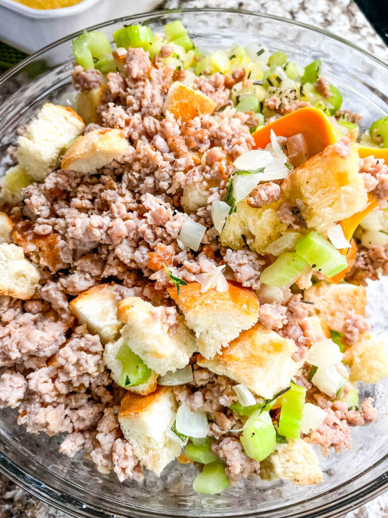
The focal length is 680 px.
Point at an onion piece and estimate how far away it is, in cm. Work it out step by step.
Position in the image: (283, 244)
Endpoints: (266, 253), (301, 234)
Apparent size = √((301 - 266)² + (253 - 234)²) = 40 px
Physical size ≈ 1.6 cm
Distance = focal length · physical size / apparent size = 680 · 1.6 / 40 = 27.2 cm
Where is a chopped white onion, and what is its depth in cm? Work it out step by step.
Position in the image: (253, 160)
Endpoints: (233, 165), (272, 156)
Apparent size = √((272 - 233)² + (165 - 156)²) = 40 px
Physical size ≈ 1.6 cm
Distance = focal length · physical size / apparent size = 680 · 1.6 / 40 = 27.2 cm
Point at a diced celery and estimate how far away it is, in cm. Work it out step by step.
Position in the image: (292, 412)
Endpoints: (287, 436), (297, 385)
Apparent size = √((297 - 287)² + (436 - 385)²) = 52 px
Physical size ≈ 2.2 cm
Distance = focal length · physical size / apparent size = 680 · 2.2 / 52 = 28.8 cm
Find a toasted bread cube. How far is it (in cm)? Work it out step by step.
Position in the image: (256, 360)
Endpoints: (196, 358), (298, 364)
Apparent size = √((298 - 196)² + (364 - 358)²) = 102 px
Physical size ≈ 4.0 cm
Distance = focal length · physical size / apparent size = 680 · 4.0 / 102 = 26.7 cm
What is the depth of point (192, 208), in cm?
29.3
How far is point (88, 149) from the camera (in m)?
0.291
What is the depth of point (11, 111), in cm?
35.9
